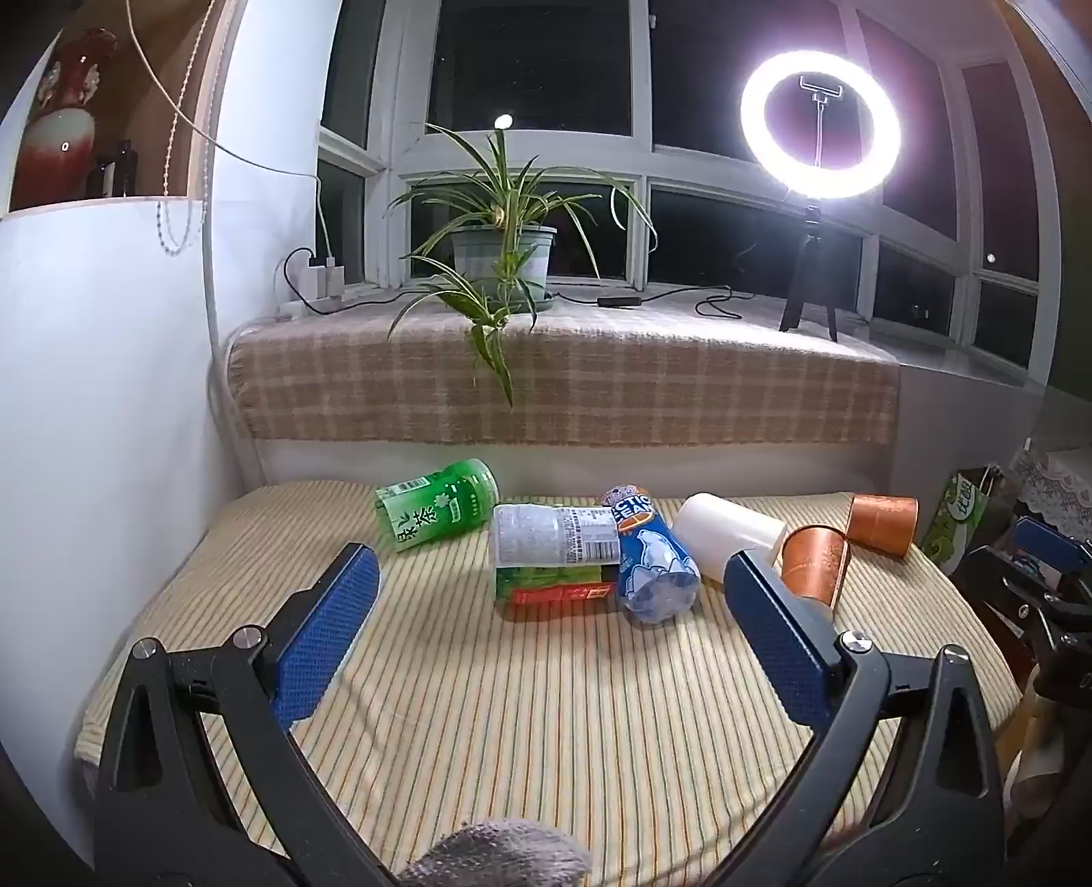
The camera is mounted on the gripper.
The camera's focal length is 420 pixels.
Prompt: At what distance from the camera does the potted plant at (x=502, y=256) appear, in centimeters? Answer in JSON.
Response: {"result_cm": 38.6}

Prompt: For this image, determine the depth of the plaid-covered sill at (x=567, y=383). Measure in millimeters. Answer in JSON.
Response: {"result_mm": 453}

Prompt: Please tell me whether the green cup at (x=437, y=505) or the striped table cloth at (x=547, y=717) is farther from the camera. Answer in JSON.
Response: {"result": "green cup"}

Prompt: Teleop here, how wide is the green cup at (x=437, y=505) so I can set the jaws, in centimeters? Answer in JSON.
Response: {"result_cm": 6.4}

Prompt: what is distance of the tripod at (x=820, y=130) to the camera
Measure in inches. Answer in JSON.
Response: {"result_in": 15.9}

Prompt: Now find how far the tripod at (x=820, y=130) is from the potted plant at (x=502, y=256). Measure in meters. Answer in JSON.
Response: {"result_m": 0.538}

